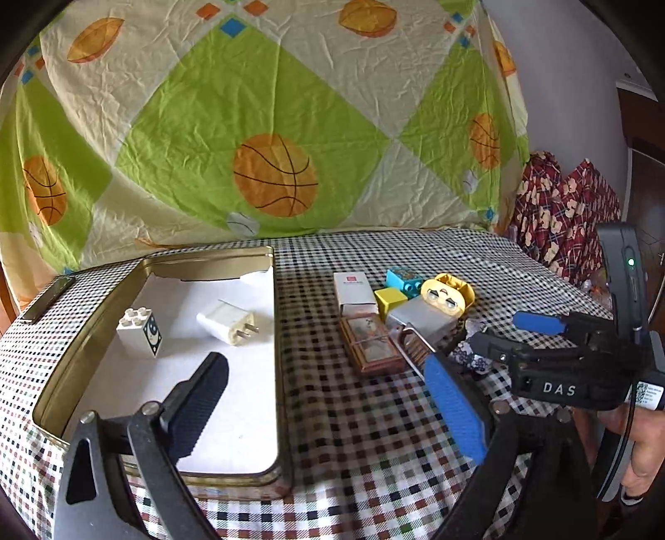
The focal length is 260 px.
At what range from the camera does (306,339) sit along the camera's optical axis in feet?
0.817

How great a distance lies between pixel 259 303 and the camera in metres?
0.292

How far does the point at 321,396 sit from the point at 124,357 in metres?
0.201

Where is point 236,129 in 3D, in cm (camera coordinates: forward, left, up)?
(35.5, 15.1, 26.2)

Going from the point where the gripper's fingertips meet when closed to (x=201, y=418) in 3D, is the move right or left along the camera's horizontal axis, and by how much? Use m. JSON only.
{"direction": "left", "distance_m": 0.046}

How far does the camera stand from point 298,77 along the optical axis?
338mm

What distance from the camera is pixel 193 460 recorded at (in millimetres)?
122

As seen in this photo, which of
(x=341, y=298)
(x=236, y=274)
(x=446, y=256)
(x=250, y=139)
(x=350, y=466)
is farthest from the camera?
(x=446, y=256)

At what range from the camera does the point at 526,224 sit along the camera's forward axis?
2.048 ft

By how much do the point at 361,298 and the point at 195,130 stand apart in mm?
382

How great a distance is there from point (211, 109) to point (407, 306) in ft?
1.400

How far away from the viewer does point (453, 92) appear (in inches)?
16.55

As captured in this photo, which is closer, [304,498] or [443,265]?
[304,498]

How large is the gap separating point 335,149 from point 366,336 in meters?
0.359

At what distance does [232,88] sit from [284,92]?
0.093 m

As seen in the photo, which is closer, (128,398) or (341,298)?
(128,398)

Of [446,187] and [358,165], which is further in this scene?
[446,187]

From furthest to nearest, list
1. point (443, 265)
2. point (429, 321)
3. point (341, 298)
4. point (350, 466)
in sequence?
point (443, 265) > point (341, 298) > point (429, 321) > point (350, 466)

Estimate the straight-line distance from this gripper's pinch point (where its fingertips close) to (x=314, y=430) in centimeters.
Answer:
7.2

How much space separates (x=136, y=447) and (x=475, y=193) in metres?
0.748

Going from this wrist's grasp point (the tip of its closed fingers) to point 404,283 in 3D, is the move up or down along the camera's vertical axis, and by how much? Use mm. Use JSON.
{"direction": "up", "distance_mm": 35}

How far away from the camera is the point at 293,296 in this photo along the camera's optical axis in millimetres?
319

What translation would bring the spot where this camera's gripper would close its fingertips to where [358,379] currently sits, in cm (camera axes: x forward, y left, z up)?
(7.4, -2.8, -4.6)

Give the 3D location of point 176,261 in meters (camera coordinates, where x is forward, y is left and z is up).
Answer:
(0.317, 0.212, 0.032)

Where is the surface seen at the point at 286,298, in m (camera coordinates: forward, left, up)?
(0.314, 0.049, -0.018)

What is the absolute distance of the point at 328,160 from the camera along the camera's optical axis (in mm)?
433

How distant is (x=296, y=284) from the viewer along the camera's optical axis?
0.346 m
